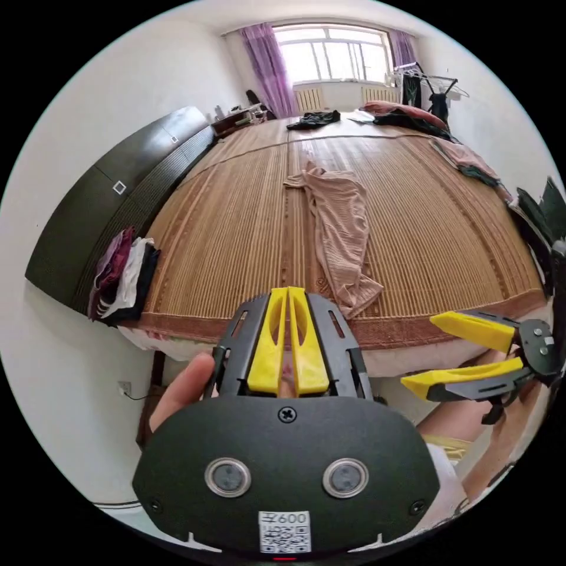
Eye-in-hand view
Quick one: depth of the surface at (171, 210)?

roughly 918 mm

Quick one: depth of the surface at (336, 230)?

roughly 470 mm

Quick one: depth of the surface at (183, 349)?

roughly 482 mm

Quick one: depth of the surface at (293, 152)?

roughly 775 mm

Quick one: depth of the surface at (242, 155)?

roughly 941 mm

